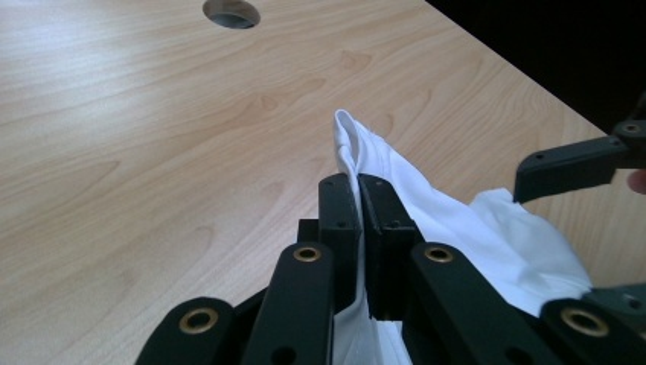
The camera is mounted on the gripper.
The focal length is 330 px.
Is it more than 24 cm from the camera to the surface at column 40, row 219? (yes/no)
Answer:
No
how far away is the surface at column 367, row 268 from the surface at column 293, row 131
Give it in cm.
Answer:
16 cm
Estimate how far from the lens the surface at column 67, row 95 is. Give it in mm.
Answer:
197 mm
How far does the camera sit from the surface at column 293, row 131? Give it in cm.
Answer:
23 cm
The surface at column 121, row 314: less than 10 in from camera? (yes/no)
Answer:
Yes
